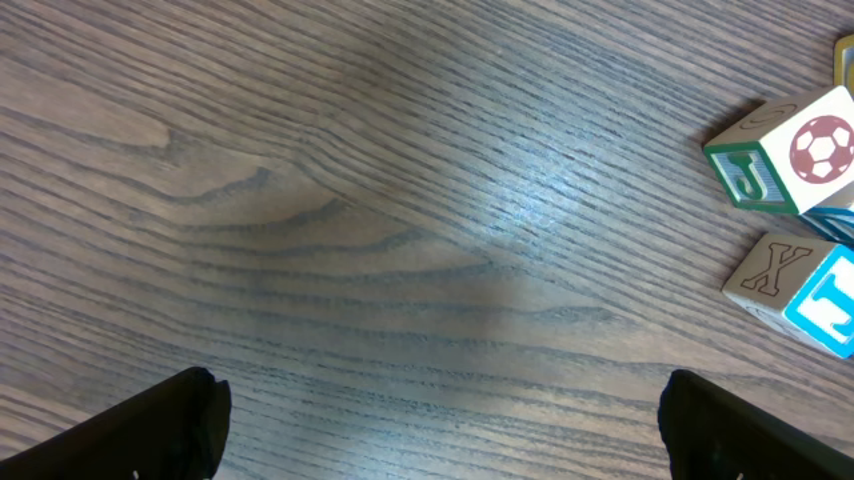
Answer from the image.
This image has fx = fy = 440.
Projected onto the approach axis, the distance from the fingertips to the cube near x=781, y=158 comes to 6.4 centimetres.
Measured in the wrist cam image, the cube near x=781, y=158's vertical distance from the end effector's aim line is 3.6 centimetres up.
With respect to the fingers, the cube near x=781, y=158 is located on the right.
